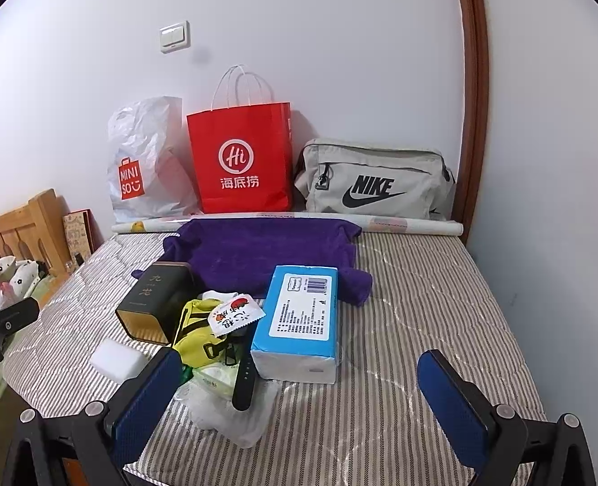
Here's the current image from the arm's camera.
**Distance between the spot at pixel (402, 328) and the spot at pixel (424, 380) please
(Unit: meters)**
Just about 0.287m.

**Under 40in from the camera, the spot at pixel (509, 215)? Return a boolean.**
True

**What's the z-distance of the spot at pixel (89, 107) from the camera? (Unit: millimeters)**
It's roughly 648mm from the lens.

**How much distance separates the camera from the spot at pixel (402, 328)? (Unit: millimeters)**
357mm.

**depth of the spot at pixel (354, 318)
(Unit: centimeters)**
About 38.0cm from the camera.

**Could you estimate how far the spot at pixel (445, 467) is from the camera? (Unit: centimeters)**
The spot at pixel (445, 467) sits about 17.9cm away.

